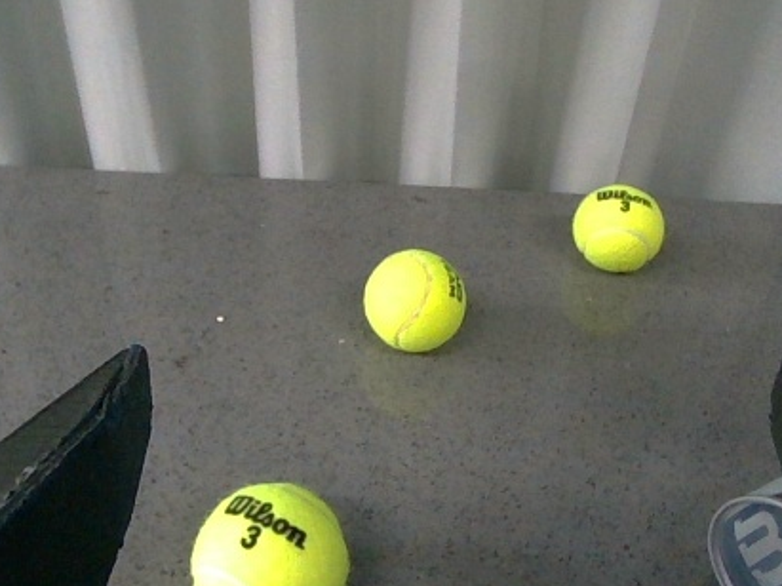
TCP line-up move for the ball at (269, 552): left: 56 millimeters, down: 202 millimeters
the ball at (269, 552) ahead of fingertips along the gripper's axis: 122 millimeters
